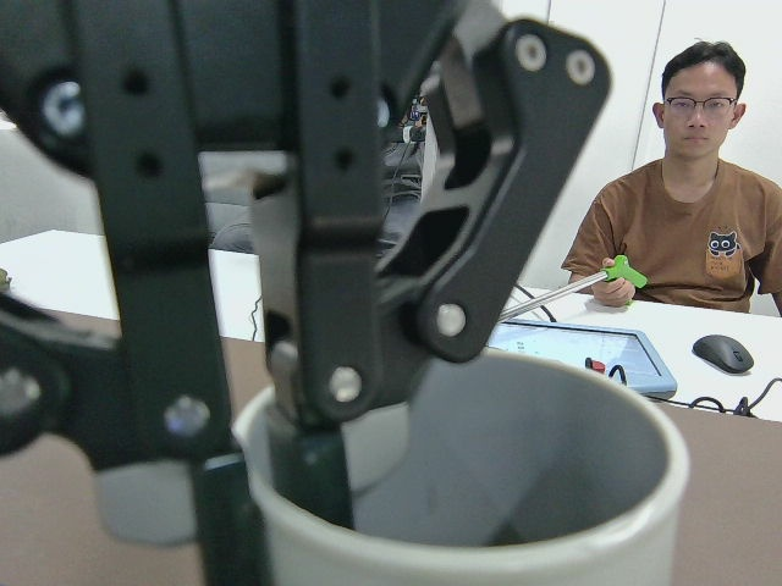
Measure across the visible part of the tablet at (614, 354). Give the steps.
Physical span ≈ 27.5 cm
Endpoints: (511, 322), (671, 372)
Span in the image = √((671 − 511)² + (372 − 322)²) = 168 px
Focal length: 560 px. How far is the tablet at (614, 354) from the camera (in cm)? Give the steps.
Depth = focal length × physical span ÷ span in the image = 560 × 27.5 ÷ 168 = 91.7 cm
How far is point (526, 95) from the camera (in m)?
0.10
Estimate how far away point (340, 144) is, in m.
0.08
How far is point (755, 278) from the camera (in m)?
1.46
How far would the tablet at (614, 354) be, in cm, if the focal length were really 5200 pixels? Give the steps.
Depth = focal length × physical span ÷ span in the image = 5200 × 27.5 ÷ 168 = 851.2 cm
